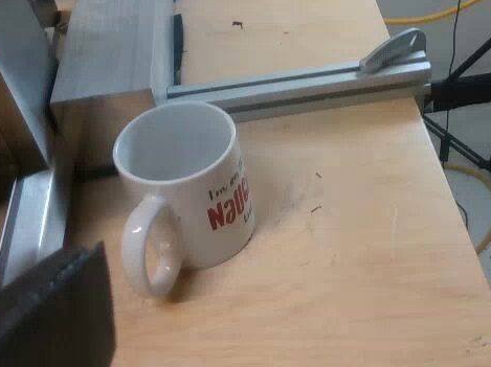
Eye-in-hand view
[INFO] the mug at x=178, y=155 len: 11.6 centimeters
